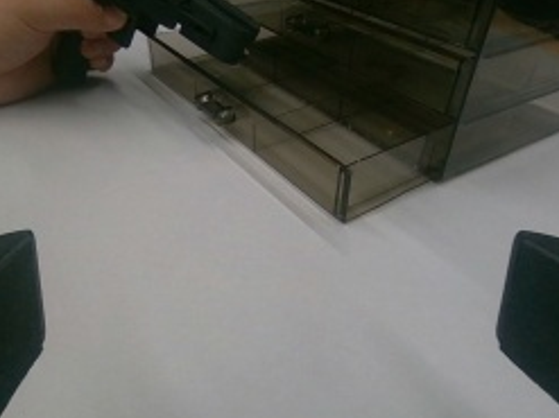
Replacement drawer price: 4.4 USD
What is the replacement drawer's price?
The replacement drawer costs 4.4 USD.
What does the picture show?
A hand holds a black object over an open, see-through smoky drawer unit on a white surface, with two dark gripper fingers at the photo's edges.
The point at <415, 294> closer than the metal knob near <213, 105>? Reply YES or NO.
YES.
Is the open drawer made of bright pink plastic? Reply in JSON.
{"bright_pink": false, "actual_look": "smoky, see-through grey-brown"}
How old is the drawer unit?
Can't tell from the photo.
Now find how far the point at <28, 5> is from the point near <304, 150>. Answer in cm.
19.0
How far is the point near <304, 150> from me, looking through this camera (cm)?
24.9
